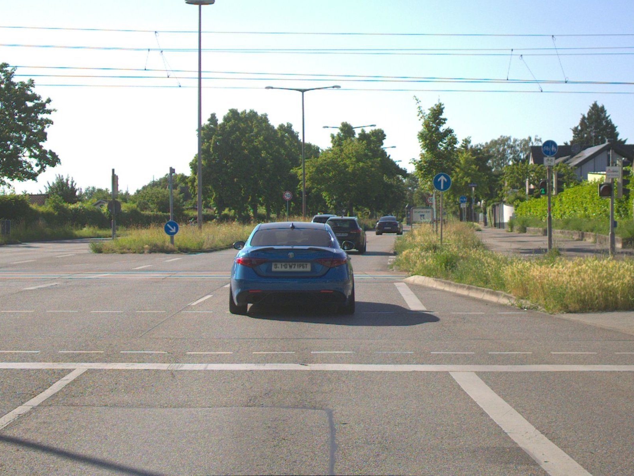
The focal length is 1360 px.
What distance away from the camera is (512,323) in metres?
19.0

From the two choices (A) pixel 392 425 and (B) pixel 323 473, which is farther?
(A) pixel 392 425

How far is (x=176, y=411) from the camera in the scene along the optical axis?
10.3 m

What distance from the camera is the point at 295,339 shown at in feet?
53.1

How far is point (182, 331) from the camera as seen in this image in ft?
56.2

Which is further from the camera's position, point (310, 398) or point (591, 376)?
point (591, 376)

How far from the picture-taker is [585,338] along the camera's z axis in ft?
54.9

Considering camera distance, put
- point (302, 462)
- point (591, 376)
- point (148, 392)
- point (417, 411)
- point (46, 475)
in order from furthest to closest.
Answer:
point (591, 376), point (148, 392), point (417, 411), point (302, 462), point (46, 475)

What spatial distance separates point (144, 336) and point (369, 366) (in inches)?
154

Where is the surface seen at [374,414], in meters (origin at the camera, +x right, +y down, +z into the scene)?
(0.44, 1.33, 10.31)

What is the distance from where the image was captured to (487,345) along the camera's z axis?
15.7m

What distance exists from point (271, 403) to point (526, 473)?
3.26 metres

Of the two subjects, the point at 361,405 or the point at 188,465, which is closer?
the point at 188,465

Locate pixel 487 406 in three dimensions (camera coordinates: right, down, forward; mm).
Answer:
(1361, 1337, 10860)

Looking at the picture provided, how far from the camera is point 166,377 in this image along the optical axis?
1248cm

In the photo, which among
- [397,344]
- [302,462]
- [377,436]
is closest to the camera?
[302,462]

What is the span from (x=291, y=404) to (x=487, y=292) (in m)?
15.0

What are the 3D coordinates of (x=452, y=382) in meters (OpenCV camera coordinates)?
(1.25, 1.31, 12.47)

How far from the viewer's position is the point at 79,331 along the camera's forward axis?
16.9 metres

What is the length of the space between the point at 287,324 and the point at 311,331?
1.06 meters

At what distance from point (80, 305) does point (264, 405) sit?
1139cm

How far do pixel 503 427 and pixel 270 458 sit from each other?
2248mm

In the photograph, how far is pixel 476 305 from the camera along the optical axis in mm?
22531
